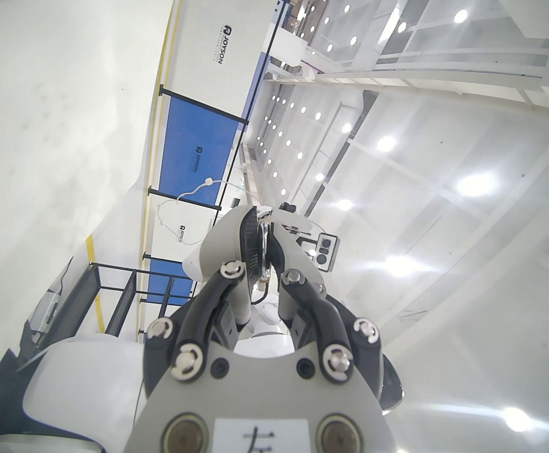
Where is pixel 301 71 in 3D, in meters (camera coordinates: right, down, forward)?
(1.822, -8.323, 10.581)

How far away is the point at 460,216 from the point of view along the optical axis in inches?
196.96

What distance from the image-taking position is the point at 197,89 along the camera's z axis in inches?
104.75

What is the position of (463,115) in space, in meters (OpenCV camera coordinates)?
(5.266, -3.039, 5.054)

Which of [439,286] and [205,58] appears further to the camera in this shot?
[439,286]

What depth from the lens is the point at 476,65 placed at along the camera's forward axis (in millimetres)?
4118

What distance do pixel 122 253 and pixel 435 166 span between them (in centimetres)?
795.6

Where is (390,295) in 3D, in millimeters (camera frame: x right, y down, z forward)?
(3826, 2058, 6234)

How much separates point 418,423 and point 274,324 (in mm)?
7394

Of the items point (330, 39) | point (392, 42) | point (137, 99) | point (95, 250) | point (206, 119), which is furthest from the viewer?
point (330, 39)

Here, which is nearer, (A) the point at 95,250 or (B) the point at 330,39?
(A) the point at 95,250

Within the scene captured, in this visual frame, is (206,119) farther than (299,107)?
No

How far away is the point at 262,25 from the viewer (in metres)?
2.284

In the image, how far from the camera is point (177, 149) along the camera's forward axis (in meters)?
3.129

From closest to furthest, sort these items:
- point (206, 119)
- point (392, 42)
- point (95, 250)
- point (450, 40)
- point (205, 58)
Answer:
point (95, 250), point (205, 58), point (206, 119), point (450, 40), point (392, 42)

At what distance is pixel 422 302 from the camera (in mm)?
5479

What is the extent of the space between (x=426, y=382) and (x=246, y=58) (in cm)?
786.6

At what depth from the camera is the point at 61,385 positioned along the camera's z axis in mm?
354

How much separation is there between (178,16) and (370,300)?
7963 mm

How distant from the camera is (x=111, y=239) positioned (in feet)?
8.258

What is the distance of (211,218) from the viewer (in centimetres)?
405.3

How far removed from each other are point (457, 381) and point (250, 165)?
11.756m

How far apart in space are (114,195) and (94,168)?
0.475 ft
